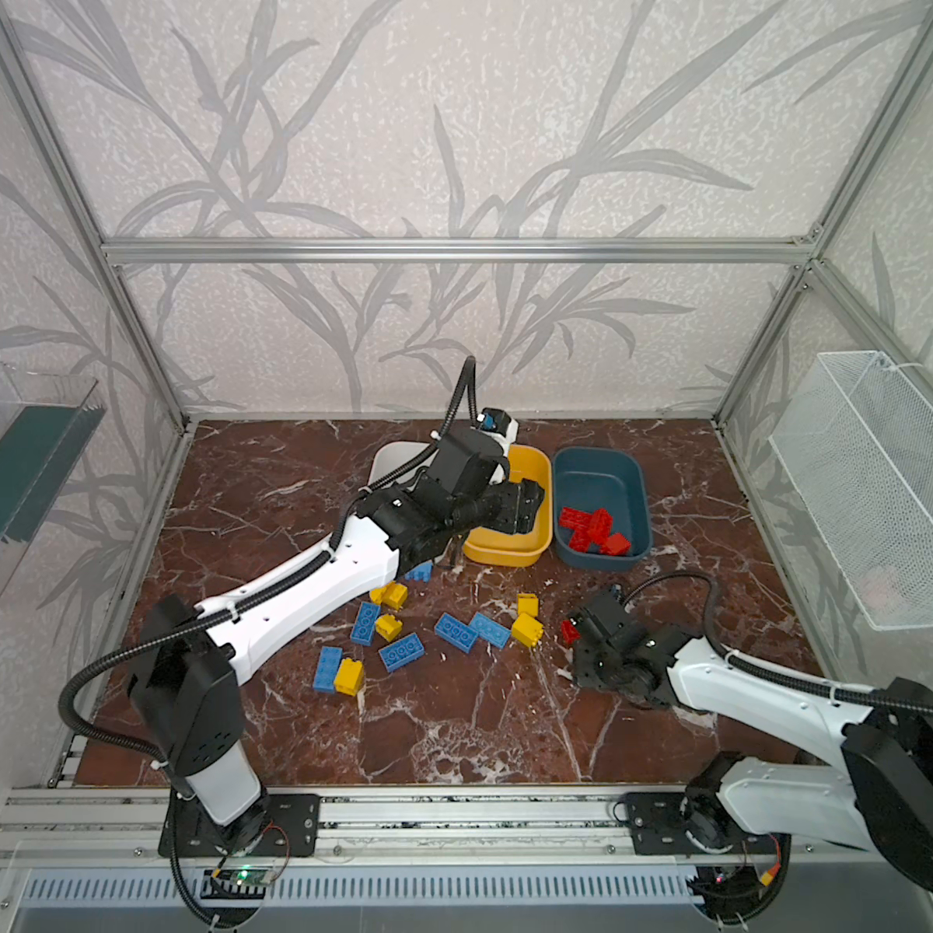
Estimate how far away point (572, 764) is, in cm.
80.2
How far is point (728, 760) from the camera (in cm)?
67.7
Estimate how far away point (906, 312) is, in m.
0.813
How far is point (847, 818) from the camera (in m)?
0.485
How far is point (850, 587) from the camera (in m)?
0.758
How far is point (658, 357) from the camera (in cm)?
116.4
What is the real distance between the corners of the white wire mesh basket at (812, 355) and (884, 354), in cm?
10.1
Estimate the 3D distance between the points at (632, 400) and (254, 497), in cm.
82.3
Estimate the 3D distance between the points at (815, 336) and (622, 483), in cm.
41.1
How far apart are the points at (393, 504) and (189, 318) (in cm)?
73.1
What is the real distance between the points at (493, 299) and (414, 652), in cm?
64.1
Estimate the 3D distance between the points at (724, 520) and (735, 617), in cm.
19.7
